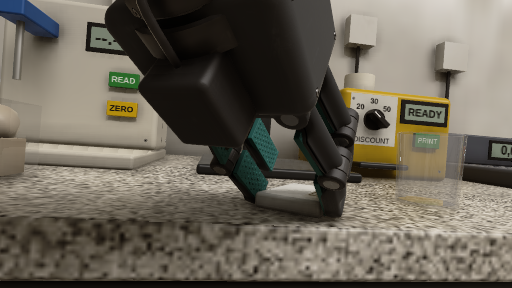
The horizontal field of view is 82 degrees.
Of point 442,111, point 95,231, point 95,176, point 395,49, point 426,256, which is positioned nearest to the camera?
point 95,231

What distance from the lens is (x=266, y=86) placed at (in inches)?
4.53

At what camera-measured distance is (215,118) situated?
4.19 inches

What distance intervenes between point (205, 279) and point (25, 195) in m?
0.143

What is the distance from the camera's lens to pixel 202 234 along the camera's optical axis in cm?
17.1

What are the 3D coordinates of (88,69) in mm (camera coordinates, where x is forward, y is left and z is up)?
(513, 290, 129)

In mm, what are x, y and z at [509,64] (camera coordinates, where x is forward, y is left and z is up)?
(957, -818, 257)

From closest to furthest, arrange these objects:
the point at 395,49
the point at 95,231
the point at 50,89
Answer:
the point at 95,231
the point at 50,89
the point at 395,49

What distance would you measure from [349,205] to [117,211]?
18.4cm

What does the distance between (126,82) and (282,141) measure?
1.506 ft

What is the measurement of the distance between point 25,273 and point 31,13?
0.420 metres

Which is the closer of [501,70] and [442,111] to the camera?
[442,111]

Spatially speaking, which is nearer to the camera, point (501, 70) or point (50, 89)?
point (50, 89)

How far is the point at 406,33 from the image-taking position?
90.0 cm

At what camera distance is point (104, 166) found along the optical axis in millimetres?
379

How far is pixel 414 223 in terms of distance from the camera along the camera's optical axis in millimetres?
210

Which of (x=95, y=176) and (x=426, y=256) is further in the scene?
(x=95, y=176)

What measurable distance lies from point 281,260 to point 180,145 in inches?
26.26

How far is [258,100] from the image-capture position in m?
0.124

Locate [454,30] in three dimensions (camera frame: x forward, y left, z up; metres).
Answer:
(0.925, -0.619, 0.354)

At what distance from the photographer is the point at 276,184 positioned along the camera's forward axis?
360 millimetres

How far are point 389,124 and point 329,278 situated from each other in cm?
38.7

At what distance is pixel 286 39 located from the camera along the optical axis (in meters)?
0.097
